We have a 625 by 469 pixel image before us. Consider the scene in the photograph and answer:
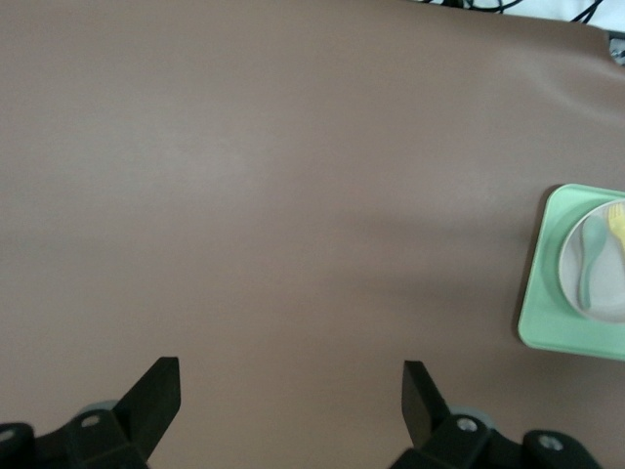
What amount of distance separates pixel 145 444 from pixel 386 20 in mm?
602

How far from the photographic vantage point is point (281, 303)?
0.600 meters

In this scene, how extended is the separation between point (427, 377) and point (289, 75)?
1.708 ft

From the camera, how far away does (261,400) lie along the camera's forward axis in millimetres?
618

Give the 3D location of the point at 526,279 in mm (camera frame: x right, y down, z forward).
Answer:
(342, 67, 608)

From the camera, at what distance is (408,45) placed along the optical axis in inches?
22.01

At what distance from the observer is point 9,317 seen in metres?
0.589

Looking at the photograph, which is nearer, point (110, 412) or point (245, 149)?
point (110, 412)

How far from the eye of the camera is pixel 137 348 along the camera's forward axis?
60.1 cm

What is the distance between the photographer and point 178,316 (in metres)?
0.597

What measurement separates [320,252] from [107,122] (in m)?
0.374

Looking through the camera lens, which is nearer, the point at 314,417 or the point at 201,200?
the point at 201,200

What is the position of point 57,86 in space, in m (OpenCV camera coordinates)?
(-0.380, -0.224, 0.551)

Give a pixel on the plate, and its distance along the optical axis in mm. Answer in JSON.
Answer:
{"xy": [586, 283], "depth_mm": 589}

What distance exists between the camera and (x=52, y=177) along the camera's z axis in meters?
0.566

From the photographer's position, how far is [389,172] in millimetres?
581

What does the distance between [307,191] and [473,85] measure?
11.72 inches

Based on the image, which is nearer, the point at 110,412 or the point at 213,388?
the point at 110,412
